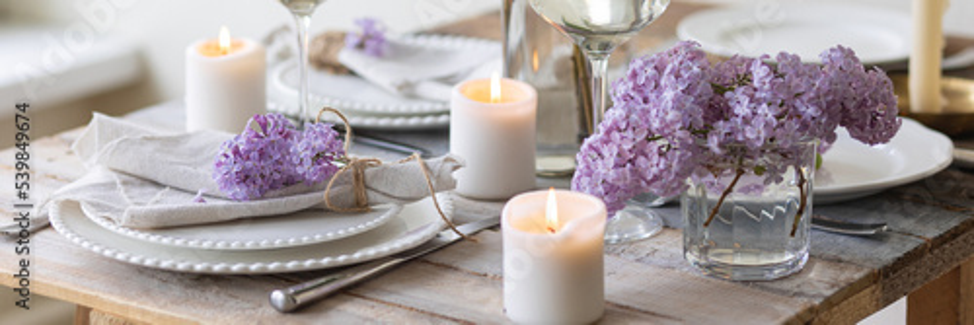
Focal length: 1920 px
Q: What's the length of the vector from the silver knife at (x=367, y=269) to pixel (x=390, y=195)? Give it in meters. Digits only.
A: 0.08
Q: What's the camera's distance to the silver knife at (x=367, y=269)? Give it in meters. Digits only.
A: 1.28
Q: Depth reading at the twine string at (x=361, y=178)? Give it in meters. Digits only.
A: 1.35
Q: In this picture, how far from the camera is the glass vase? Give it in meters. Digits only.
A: 1.28
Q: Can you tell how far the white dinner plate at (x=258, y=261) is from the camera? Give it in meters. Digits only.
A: 1.29
